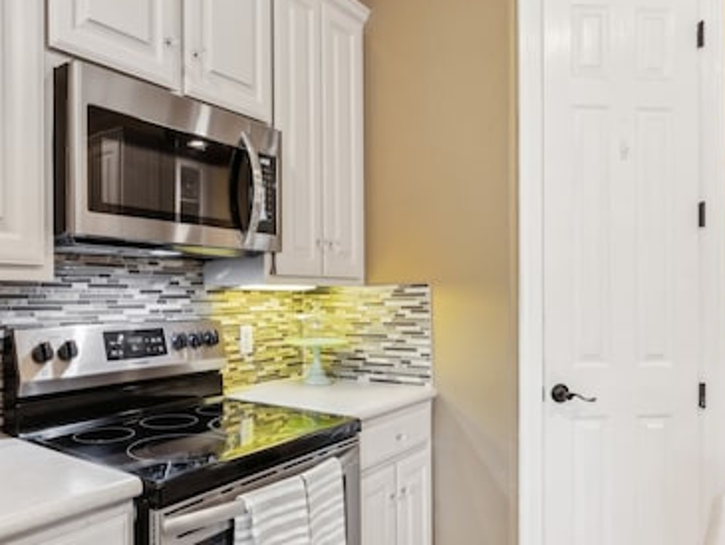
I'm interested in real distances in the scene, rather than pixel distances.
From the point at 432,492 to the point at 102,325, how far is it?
1391 millimetres

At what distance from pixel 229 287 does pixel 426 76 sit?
3.66 feet

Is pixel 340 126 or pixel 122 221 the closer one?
pixel 122 221

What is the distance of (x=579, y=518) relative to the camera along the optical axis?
2.34m

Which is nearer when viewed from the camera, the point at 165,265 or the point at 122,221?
the point at 122,221

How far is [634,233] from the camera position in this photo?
2382mm

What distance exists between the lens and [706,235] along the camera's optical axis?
2384 mm

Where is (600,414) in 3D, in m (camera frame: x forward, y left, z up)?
(2.35, -0.83, -0.51)

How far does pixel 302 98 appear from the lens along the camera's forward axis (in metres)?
2.22

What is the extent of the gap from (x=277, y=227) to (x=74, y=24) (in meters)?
0.88

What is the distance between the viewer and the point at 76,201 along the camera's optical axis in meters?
1.36

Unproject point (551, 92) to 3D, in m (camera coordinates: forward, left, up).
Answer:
(2.34, -0.66, 0.64)

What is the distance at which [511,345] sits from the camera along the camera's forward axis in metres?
2.28

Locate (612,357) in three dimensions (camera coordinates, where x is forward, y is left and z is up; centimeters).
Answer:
(236, -88, -31)

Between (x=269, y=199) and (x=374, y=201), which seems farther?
(x=374, y=201)

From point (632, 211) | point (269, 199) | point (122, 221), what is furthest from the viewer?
point (632, 211)

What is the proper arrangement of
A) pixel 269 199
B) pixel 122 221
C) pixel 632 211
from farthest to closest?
pixel 632 211, pixel 269 199, pixel 122 221

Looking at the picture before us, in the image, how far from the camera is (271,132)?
2008mm

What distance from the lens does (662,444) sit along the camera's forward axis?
7.81 ft

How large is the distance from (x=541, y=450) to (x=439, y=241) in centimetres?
83

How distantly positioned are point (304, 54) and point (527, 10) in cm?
80

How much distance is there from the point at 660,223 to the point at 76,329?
2.03 metres

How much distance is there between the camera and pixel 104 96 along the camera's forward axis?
1443mm
